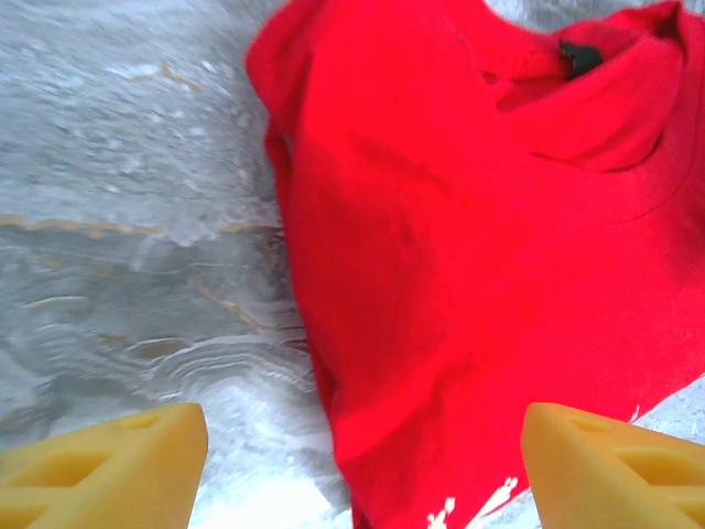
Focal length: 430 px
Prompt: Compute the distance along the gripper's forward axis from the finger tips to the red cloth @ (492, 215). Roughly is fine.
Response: Moving straight along its axis, the tool tip reaches the level of the red cloth @ (492, 215) after 7 cm.

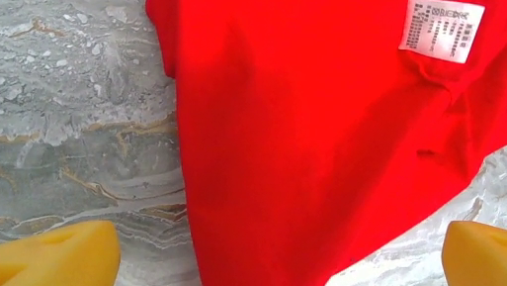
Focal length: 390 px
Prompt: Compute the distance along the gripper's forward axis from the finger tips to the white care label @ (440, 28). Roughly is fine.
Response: Moving straight along its axis, the tool tip reaches the level of the white care label @ (440, 28) after 12 cm.

